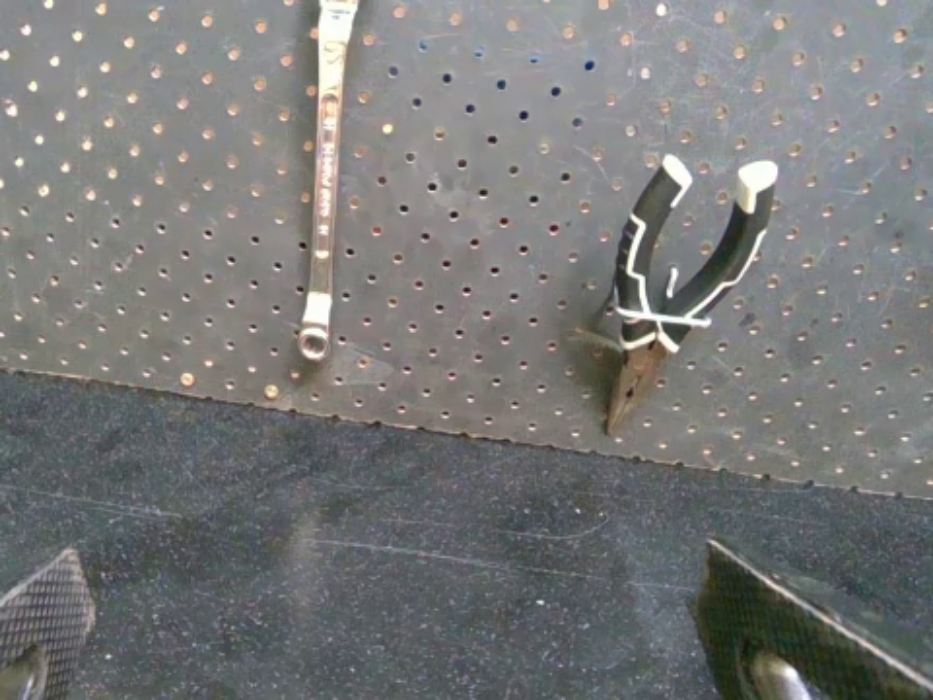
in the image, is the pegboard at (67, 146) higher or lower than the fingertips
Higher

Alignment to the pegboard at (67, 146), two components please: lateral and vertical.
Left by 179 mm, up by 23 mm

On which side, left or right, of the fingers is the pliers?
Right

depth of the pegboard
Roughly 328 mm

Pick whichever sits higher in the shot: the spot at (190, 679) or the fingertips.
The fingertips

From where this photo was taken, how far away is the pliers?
Roughly 308 mm

